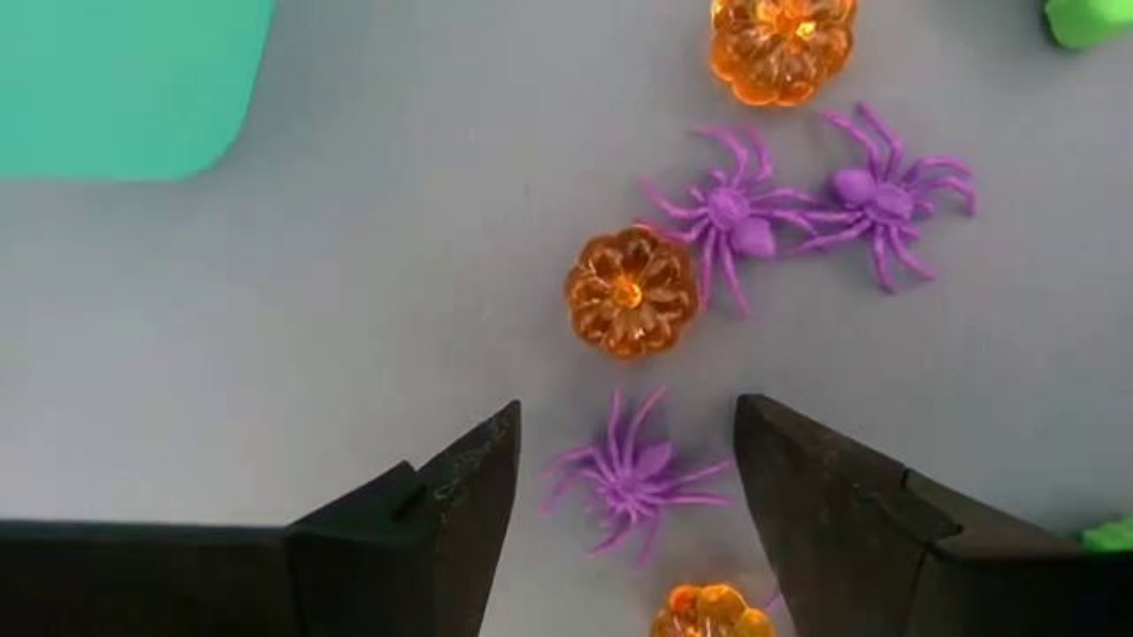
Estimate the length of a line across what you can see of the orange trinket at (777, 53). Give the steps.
Physical size ~ 2.0 cm
Edge pixels: (712, 53), (848, 53)
Size in pixels = 848 - 712 = 136 px
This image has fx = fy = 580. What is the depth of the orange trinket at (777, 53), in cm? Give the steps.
Depth = focal length * physical size / size in pixels = 580 * 2.0 / 136 = 8.5 cm
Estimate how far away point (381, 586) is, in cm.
4.3
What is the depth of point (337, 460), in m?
0.11
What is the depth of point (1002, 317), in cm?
9.1
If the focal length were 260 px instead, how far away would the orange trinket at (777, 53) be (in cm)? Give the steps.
Depth = focal length * physical size / size in pixels = 260 * 2.0 / 136 = 3.8 cm
